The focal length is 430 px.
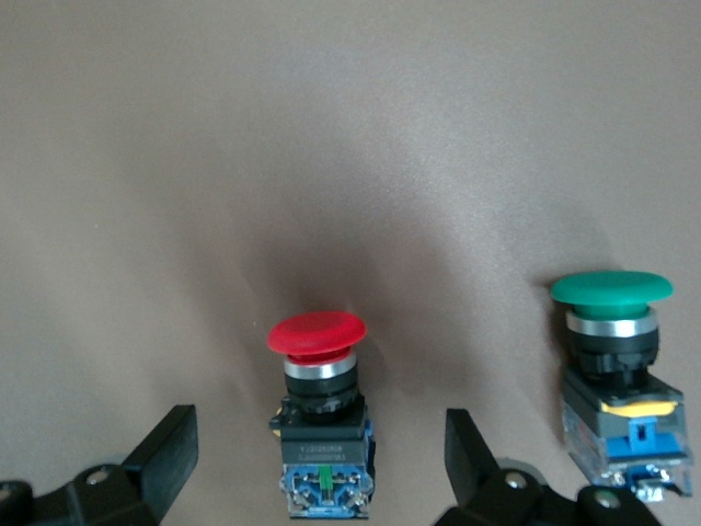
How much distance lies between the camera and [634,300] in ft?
0.459

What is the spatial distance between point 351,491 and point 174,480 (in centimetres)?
6.8

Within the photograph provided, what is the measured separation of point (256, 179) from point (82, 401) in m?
0.135

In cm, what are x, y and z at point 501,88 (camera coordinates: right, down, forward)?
(5.9, -7.0, 16.8)

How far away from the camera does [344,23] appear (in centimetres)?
17.1

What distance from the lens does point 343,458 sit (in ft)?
0.531

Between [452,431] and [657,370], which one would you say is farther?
[657,370]

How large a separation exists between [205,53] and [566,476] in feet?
0.781

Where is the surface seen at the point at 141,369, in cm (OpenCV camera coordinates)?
(-9.8, 4.9, 19.5)

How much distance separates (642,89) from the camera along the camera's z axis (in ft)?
0.536

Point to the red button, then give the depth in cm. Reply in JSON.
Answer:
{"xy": [318, 410], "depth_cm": 16.0}

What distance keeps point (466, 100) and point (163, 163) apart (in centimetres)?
13.1

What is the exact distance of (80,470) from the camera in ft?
0.669

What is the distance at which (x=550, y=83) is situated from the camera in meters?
0.166

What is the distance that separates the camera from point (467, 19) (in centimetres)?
16.6

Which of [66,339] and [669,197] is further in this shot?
[66,339]

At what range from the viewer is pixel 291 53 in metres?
0.174

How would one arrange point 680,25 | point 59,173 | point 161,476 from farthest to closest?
point 59,173 > point 680,25 > point 161,476
